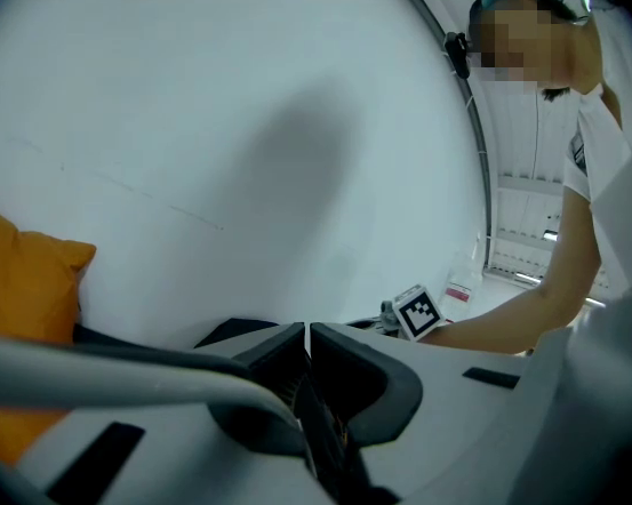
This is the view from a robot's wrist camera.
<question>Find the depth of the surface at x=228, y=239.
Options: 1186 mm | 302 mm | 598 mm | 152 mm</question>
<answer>302 mm</answer>
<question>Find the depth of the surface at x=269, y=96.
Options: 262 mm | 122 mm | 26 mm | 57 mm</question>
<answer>262 mm</answer>
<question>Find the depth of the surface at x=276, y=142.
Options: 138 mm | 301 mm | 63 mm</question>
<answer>301 mm</answer>
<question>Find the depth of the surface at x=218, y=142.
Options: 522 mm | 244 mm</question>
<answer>244 mm</answer>
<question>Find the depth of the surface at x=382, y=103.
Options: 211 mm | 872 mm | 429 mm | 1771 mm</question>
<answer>429 mm</answer>
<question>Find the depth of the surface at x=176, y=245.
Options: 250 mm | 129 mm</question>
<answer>250 mm</answer>
